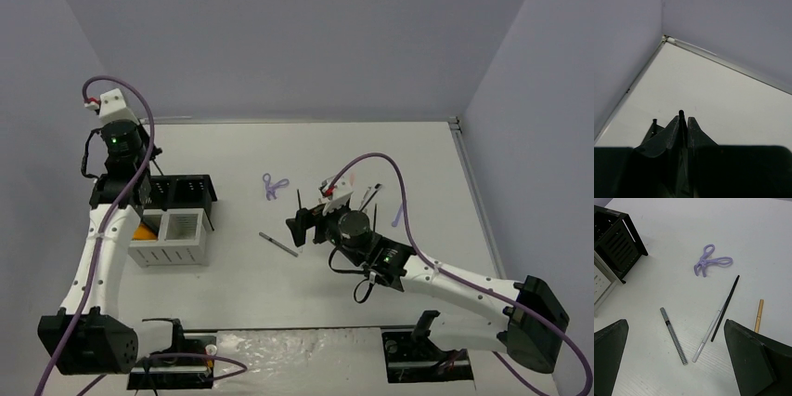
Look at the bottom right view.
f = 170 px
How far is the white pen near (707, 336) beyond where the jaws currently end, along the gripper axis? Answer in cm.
7.7 centimetres.

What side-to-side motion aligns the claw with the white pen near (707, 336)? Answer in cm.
6.2 centimetres right.

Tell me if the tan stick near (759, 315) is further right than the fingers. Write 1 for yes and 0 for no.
1

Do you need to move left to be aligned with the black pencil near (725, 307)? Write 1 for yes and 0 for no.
0

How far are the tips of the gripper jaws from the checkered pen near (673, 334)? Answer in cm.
19.4 centimetres away.

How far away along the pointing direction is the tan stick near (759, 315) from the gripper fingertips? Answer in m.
That'd be 0.107 metres.

